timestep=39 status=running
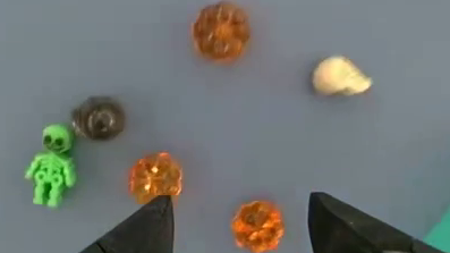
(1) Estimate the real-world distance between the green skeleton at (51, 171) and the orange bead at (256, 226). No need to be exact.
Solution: The distance from the green skeleton at (51, 171) to the orange bead at (256, 226) is 9 centimeters.
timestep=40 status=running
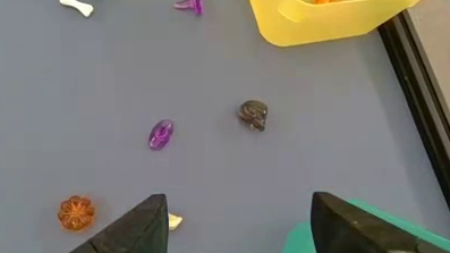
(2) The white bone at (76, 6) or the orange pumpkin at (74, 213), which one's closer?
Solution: Comparing the orange pumpkin at (74, 213) and the white bone at (76, 6), the smaller distance from the camera belongs to the orange pumpkin.
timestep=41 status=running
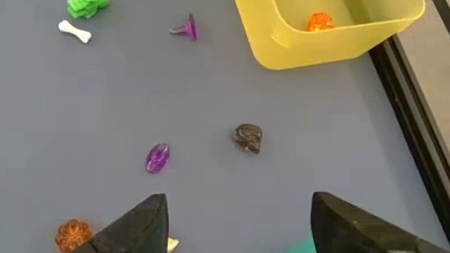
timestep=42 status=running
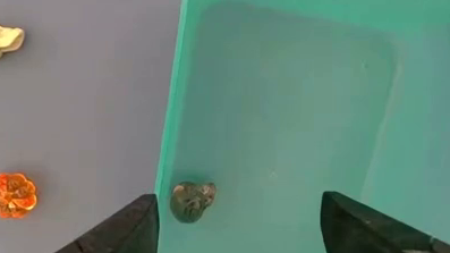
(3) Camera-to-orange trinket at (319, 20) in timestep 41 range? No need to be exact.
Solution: The picture puts the orange trinket at (319, 20) in timestep 41 at a depth of 33 centimeters.
